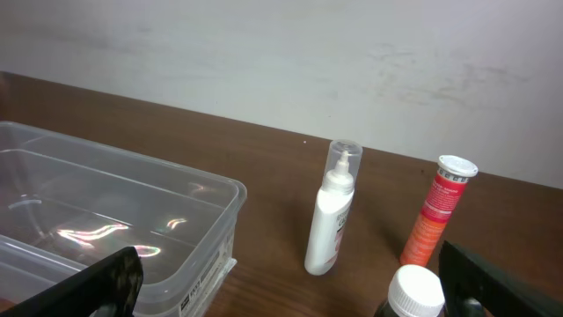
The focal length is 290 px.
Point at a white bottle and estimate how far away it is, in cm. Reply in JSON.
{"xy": [335, 194], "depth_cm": 26.7}
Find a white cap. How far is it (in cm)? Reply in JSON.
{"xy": [415, 298], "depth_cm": 16.5}
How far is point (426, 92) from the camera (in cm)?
53.8
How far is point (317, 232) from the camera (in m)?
0.280
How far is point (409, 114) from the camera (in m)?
0.563
